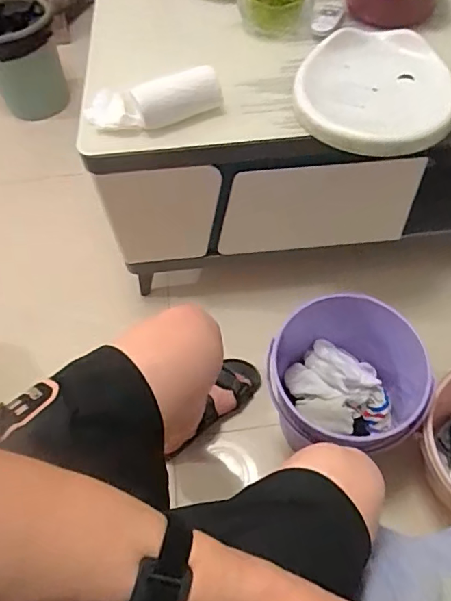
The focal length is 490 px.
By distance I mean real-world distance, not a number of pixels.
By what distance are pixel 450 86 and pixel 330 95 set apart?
0.631 feet

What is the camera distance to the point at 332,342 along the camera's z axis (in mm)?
990

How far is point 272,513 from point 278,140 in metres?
0.58

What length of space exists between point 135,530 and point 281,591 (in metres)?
0.11

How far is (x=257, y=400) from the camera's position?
1.05 metres

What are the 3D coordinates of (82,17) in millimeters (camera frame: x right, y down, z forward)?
(-528, -1048, 1798)

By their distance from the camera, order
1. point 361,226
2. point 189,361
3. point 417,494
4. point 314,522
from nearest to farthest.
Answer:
point 314,522, point 189,361, point 417,494, point 361,226

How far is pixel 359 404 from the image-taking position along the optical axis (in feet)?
3.11

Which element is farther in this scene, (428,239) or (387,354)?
(428,239)

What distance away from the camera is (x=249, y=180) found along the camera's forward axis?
0.88m

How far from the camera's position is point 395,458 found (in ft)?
3.01

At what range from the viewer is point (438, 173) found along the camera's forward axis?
111.9 cm

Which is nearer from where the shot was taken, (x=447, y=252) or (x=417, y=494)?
(x=417, y=494)

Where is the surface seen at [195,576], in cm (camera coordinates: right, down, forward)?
(-1.9, 18.1, 33.6)

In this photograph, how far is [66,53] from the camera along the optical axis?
5.924 feet

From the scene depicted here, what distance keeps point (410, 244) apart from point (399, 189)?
20.3 cm

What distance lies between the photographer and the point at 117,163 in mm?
820

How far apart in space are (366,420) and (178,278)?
508mm

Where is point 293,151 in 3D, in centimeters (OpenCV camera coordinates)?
(11.7, -25.5, 82.4)

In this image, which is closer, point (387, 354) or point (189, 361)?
point (189, 361)

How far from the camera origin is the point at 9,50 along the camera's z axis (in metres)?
1.37

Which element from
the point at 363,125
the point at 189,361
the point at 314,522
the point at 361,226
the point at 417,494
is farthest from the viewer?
the point at 361,226

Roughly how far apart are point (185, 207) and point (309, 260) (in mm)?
341
